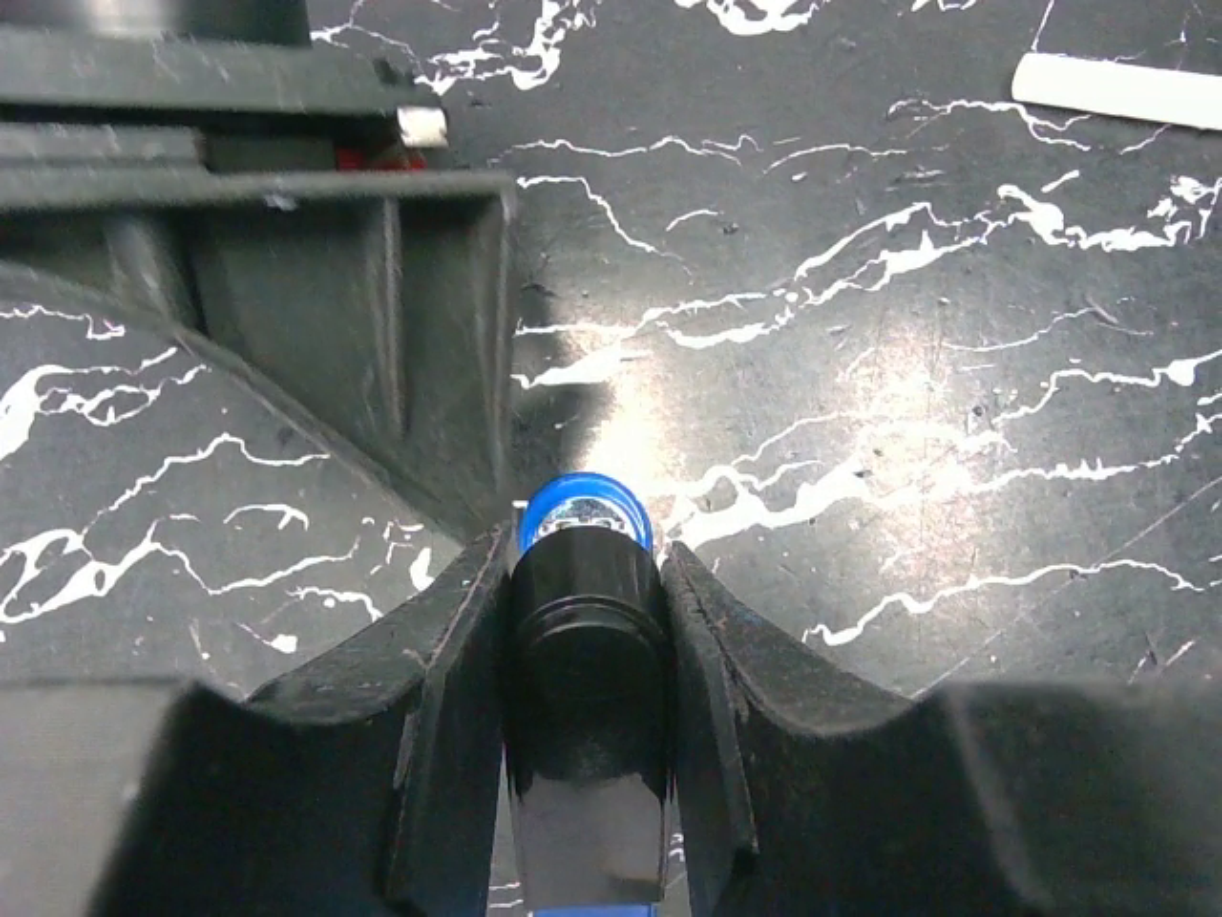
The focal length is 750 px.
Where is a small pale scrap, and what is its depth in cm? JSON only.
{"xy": [1100, 86], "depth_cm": 21.3}
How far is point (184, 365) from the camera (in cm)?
24.0
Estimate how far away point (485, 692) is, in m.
0.112
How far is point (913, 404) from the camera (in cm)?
21.2
